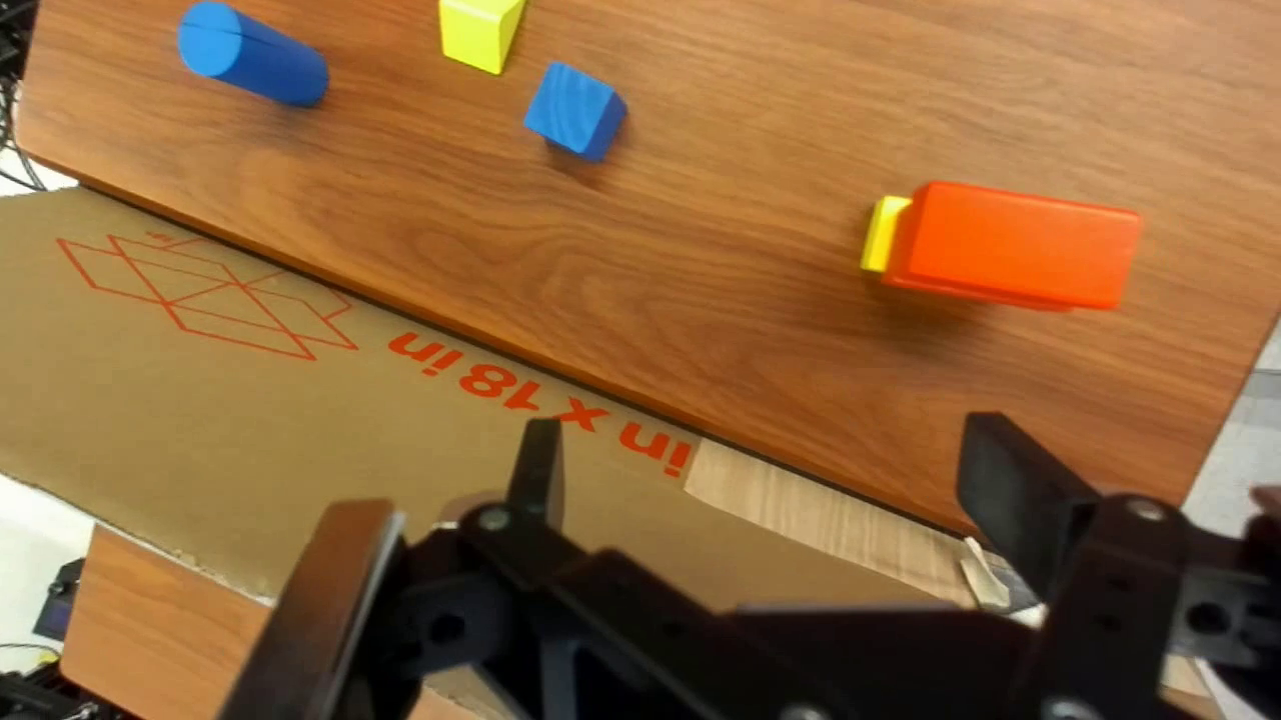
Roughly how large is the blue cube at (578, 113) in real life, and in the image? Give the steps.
Real size ≈ 3.6 cm
Endpoints: (538, 93), (616, 132)
Size in pixels = sqrt((616 - 538)^2 + (132 - 93)^2) = 87 px
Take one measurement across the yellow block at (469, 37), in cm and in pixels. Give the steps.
Real size ≈ 3.3 cm
Endpoints: (441, 37), (512, 37)
Size in pixels = 512 - 441 = 71 px
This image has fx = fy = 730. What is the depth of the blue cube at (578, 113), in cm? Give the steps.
Depth = focal length * real size / size in pixels = 730 * 3.6 / 87 = 30.2 cm
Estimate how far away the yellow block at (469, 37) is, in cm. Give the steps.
Depth = focal length * real size / size in pixels = 730 * 3.3 / 71 = 33.9 cm
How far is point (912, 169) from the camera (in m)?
0.306
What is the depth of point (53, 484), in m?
0.218
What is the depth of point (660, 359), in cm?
33.6
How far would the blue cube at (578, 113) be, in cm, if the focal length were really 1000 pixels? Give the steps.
Depth = focal length * real size / size in pixels = 1000 * 3.6 / 87 = 41.4 cm
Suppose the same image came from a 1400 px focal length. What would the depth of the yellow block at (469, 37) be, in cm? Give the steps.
Depth = focal length * real size / size in pixels = 1400 * 3.3 / 71 = 65.1 cm
